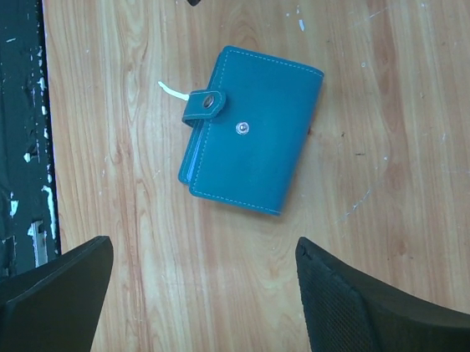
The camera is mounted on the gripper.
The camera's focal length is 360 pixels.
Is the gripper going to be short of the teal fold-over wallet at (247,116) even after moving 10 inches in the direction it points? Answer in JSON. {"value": false}
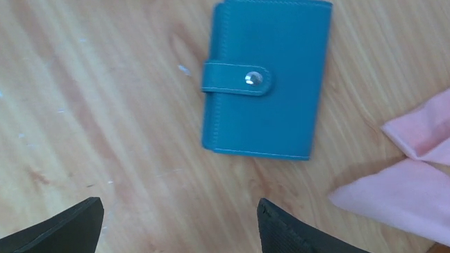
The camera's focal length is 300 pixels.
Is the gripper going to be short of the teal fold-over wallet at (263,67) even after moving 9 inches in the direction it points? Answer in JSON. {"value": false}
